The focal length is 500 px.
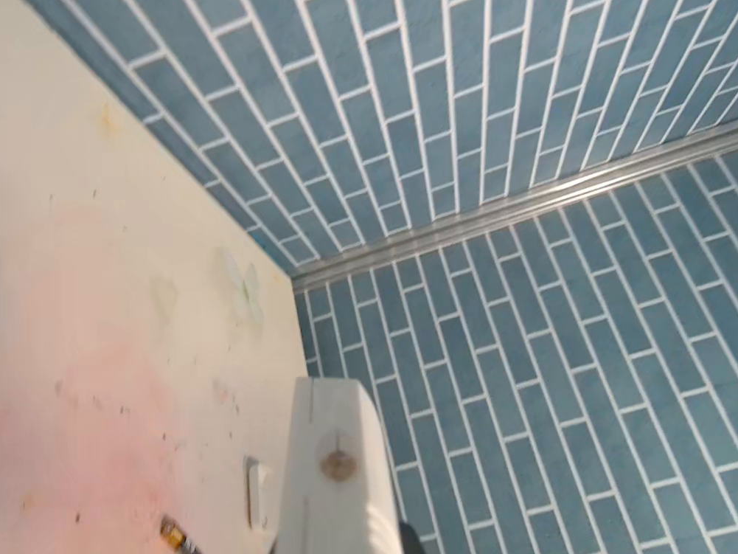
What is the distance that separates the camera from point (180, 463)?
1.182ft

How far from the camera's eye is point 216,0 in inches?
15.45

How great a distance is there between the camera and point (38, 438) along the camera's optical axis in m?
0.243

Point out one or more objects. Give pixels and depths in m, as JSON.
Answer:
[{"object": "remote", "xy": [336, 511], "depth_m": 0.072}]

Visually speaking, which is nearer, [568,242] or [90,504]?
[90,504]

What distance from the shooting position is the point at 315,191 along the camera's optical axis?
67.3 cm

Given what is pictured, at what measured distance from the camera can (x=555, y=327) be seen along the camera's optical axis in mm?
774

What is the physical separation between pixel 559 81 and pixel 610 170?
0.889ft

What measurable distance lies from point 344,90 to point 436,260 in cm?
39.2

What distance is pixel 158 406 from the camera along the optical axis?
35.0 centimetres

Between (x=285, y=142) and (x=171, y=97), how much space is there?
0.138 meters

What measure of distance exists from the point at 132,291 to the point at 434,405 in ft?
1.741

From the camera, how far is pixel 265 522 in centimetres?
46.9

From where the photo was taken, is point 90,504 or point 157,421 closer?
point 90,504

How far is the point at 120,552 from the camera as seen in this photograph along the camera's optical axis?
0.916ft

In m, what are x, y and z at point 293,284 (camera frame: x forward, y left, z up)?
(0.867, 0.136, -0.013)

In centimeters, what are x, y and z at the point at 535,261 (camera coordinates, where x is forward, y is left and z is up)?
(81.1, -26.5, 2.2)
